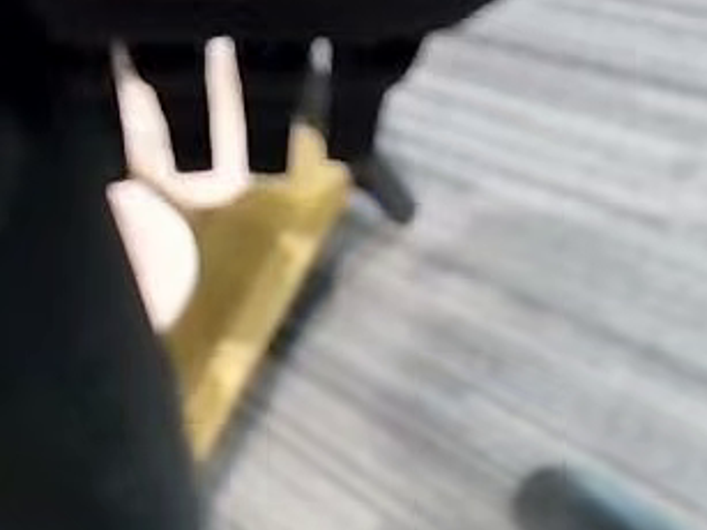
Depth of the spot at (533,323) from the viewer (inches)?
24 in from the camera.
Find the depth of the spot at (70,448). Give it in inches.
It's about 3 in away.
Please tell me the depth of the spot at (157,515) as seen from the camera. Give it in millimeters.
Its depth is about 95 mm.
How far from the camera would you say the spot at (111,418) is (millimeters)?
Depth: 83 mm.
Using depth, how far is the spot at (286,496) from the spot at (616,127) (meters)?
The distance is about 0.43 m.
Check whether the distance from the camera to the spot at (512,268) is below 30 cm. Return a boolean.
false
